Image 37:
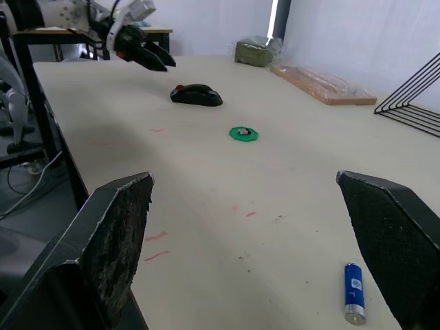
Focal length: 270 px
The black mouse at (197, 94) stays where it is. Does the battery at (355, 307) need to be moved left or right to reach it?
Left.
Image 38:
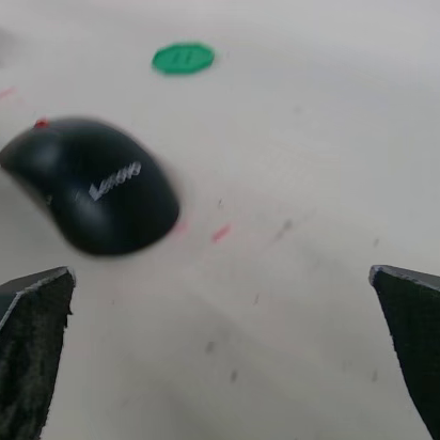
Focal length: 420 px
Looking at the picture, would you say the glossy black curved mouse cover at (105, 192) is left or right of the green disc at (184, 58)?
Left.
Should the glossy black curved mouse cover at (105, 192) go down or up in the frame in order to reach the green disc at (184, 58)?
Up.
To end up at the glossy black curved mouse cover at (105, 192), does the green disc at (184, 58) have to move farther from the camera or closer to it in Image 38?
Closer.
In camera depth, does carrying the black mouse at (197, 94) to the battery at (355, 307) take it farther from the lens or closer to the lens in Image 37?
Closer.
